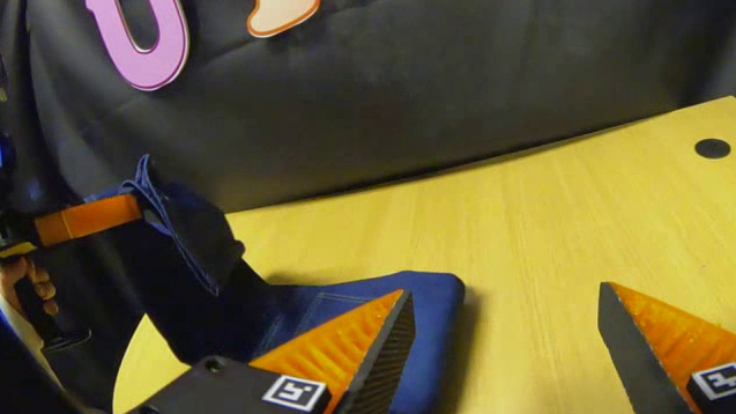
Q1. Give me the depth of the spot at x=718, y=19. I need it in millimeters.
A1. 321 millimeters.

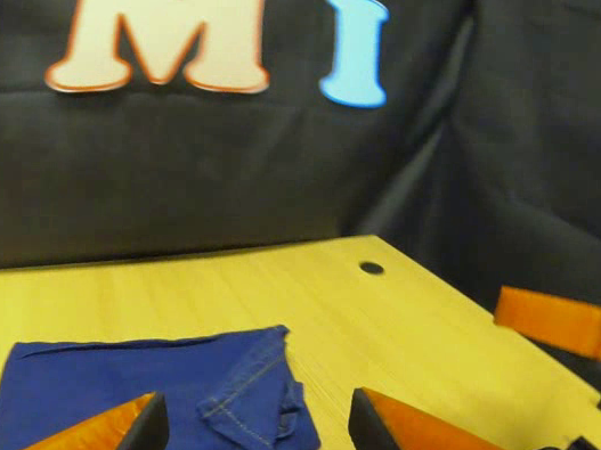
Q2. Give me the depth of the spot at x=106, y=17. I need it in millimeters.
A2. 353 millimeters.

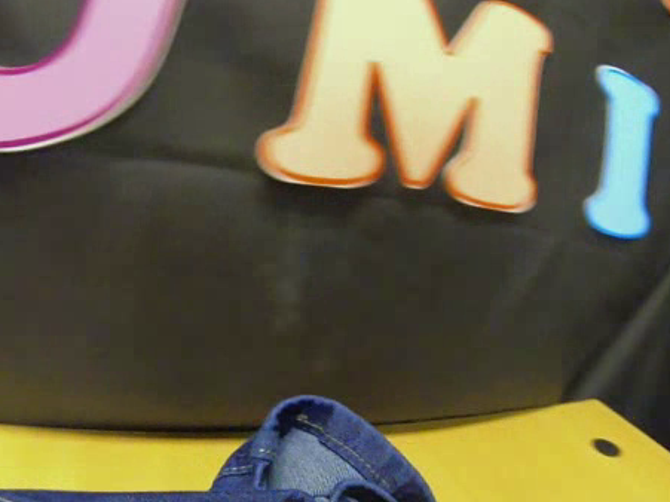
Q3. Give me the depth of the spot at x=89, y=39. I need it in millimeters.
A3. 260 millimeters.

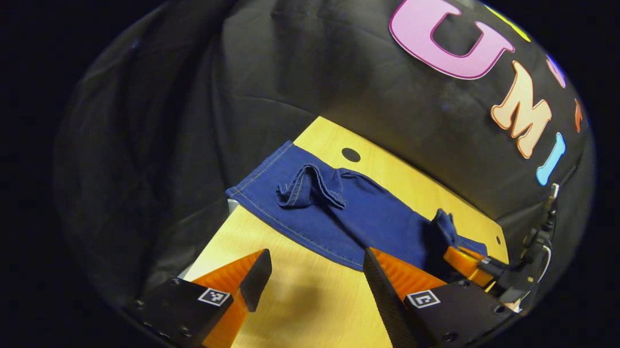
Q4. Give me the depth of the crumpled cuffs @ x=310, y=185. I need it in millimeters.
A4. 278 millimeters.

